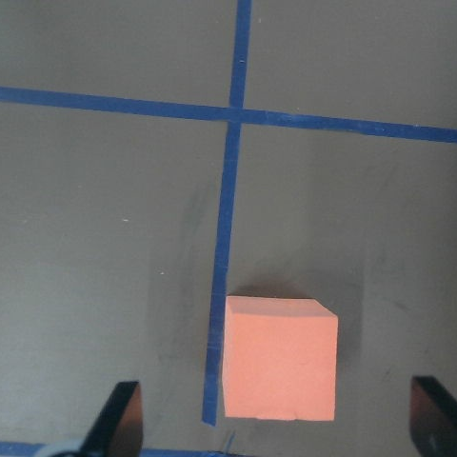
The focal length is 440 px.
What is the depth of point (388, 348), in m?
0.31
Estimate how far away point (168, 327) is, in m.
0.30
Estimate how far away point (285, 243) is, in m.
0.31
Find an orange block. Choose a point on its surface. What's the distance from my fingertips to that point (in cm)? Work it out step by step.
Where the fingertips would meet: at (272, 389), depth ≈ 16.0 cm
Orange block: at (279, 340), depth ≈ 24.7 cm
Ahead = object depth - fingertip depth = 24.7 - 16.0 = 8.7 cm
Right of the fingertips ≈ 1.0 cm
Down from the fingertips ≈ 0.4 cm
Straight-line distance = sqrt(ahead^2 + right^2 + down^2) = sqrt(8.7^2 + 1.0^2 + 0.4^2) = 8.8 cm
